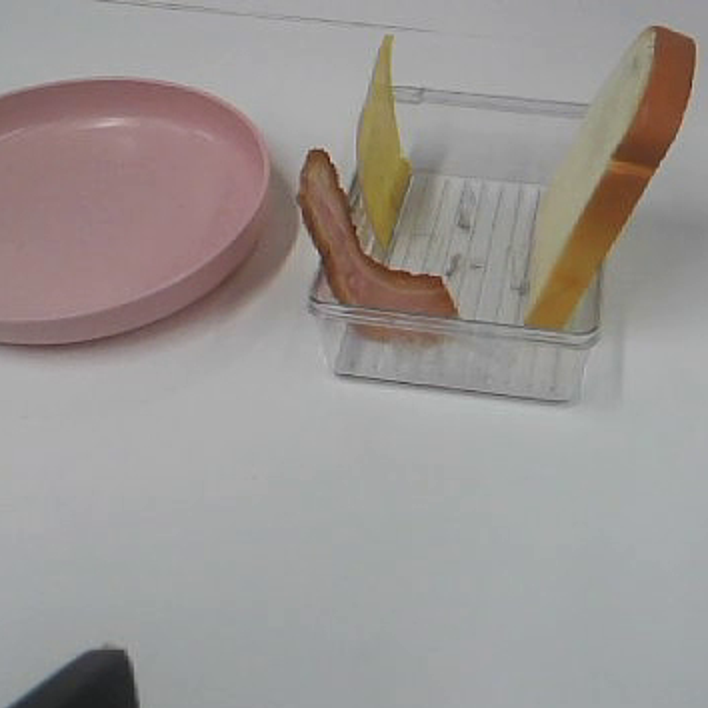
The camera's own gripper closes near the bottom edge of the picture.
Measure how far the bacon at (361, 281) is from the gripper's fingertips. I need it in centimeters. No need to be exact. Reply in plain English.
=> The bacon at (361, 281) lies roughly 36 centimeters from the fingertips.
